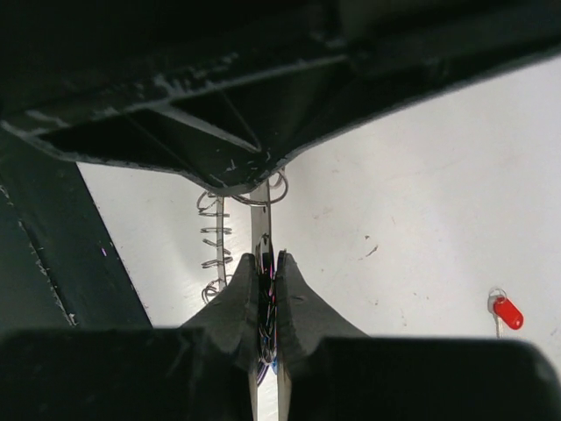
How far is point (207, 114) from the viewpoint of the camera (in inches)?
3.07

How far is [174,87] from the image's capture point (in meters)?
0.045

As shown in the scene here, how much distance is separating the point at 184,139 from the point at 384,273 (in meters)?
0.355

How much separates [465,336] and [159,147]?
451 mm

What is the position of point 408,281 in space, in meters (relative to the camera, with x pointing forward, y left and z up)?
(0.416, -0.139, -0.078)

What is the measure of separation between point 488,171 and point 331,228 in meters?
0.205

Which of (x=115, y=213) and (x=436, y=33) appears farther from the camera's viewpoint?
(x=115, y=213)

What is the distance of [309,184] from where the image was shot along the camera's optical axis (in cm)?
38.8

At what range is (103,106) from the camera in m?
0.046

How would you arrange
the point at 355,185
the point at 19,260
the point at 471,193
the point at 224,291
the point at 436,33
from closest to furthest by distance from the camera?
1. the point at 436,33
2. the point at 224,291
3. the point at 19,260
4. the point at 355,185
5. the point at 471,193

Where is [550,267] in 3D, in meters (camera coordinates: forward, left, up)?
(0.464, -0.329, -0.069)

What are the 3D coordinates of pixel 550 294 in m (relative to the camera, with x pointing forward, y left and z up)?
(0.464, -0.329, -0.102)

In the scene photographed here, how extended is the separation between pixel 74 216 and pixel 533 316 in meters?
0.520

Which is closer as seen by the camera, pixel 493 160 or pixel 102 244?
pixel 102 244

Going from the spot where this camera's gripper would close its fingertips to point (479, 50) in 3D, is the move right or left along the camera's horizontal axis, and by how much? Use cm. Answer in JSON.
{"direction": "right", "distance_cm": 2.5}

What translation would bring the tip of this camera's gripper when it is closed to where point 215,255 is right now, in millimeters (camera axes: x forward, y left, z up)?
(215, 59, -25)

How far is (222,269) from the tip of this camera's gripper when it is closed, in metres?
0.222

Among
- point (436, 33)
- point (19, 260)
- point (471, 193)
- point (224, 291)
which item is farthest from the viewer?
point (471, 193)

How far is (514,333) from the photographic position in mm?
451

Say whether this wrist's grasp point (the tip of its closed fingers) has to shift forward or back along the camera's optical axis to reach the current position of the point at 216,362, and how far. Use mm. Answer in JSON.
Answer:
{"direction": "back", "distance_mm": 108}

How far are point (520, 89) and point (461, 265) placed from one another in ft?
0.732

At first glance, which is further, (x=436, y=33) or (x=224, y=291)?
(x=224, y=291)

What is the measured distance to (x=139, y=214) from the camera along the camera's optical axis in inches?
13.69

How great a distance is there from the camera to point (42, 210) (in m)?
0.327

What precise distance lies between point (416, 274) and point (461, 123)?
180mm

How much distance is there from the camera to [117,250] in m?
0.344

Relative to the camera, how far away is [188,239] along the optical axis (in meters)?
0.358
